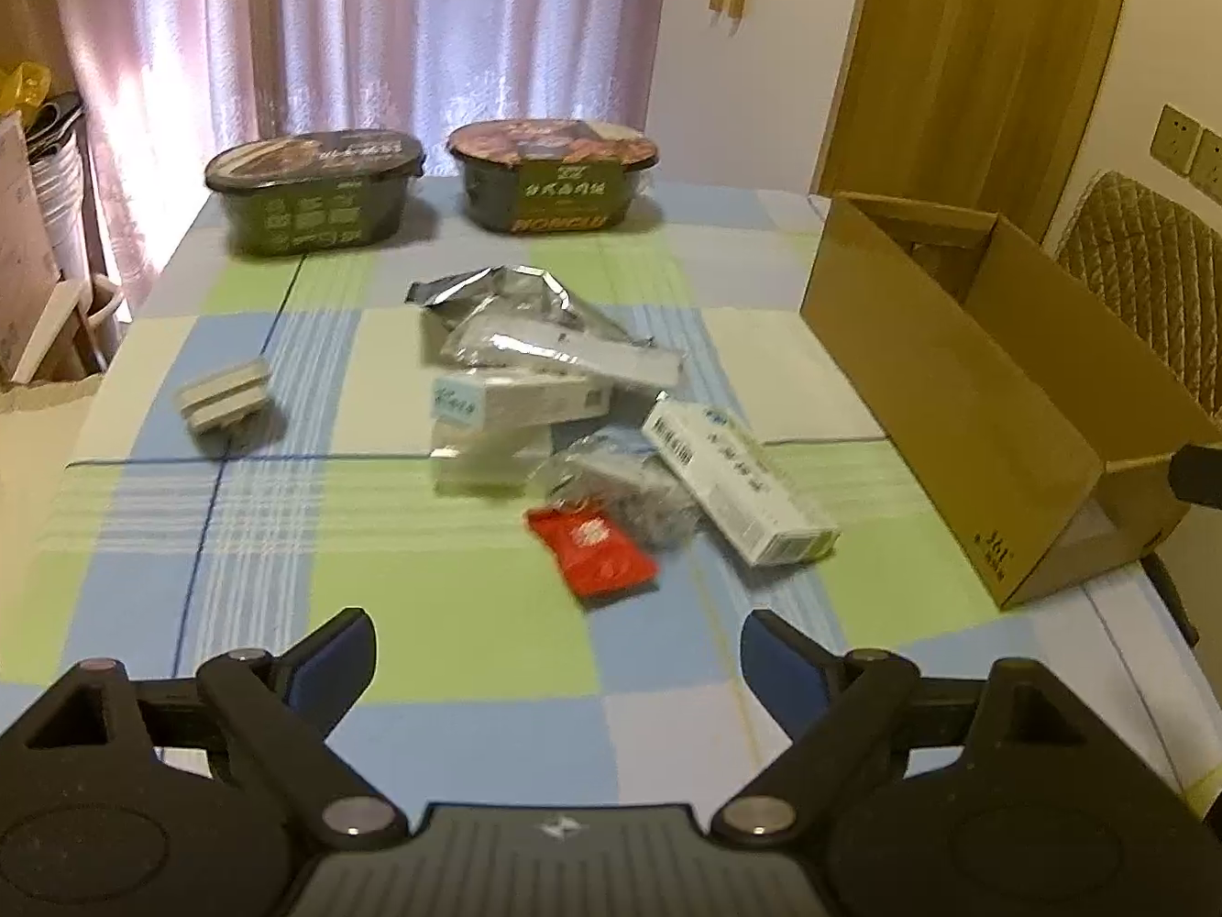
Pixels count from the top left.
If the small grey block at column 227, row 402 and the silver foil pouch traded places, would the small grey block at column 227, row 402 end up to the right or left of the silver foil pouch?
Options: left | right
right
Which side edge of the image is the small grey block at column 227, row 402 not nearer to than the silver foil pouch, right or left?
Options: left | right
right
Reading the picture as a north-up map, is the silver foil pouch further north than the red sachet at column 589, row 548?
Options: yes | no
yes
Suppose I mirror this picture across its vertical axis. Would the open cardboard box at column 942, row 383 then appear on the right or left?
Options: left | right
left
